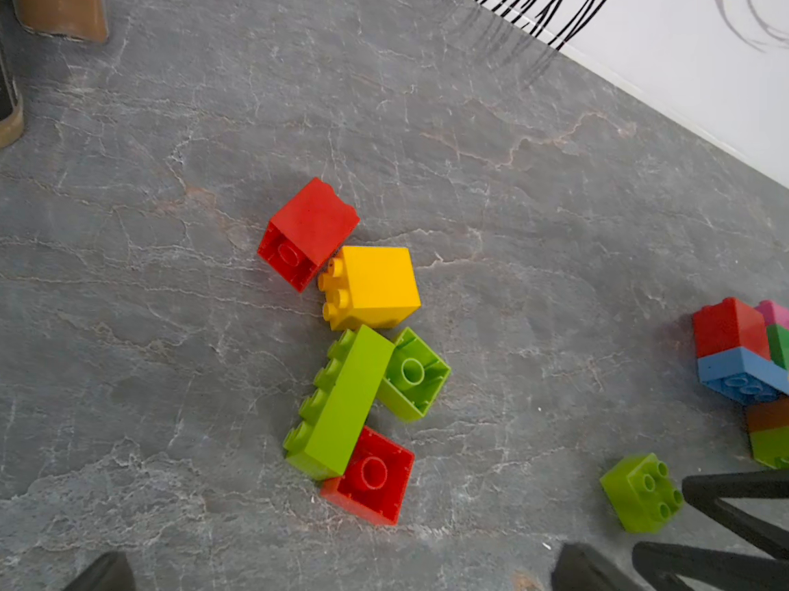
Input: Suppose two grippers wait at opposite side edges of the image. Which one, left or right, has the longer reach to the lime oblong brick at (x=646, y=498)?
Output: Left
Input: Working up from the photo's lower edge, would the lime oblong brick at (x=646, y=498) be met later than the yellow brick at (x=368, y=280)?
Output: No
Input: Scanning the photo bottom row first and moving up, which gets encountered earlier, the yellow brick at (x=368, y=280) or the green brick at (x=322, y=439)?
Output: The green brick
Input: Looking at the front of a transparency of this image, is the lime oblong brick at (x=646, y=498) on the right or left of the green brick at (x=322, y=439)?
Output: Right
